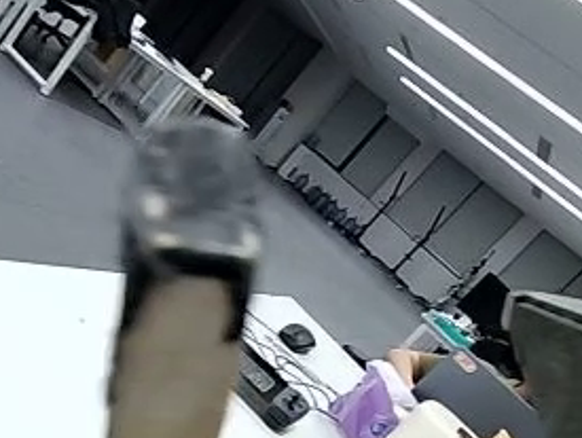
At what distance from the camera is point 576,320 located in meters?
0.083

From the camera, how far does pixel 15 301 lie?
1.783ft

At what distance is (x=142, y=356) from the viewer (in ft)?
0.228

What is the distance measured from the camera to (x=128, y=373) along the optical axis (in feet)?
0.233

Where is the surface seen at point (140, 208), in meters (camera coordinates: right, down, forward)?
(-0.015, -0.001, 0.066)

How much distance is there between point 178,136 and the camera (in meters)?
0.075

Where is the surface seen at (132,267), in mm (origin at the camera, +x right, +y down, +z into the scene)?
(-16, 5, 64)

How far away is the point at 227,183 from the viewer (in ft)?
0.233

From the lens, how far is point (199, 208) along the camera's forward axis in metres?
0.067

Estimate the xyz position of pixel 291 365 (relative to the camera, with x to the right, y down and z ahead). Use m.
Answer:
(-0.001, 0.229, 0.987)

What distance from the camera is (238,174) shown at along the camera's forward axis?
0.239 feet

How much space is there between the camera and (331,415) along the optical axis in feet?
3.041
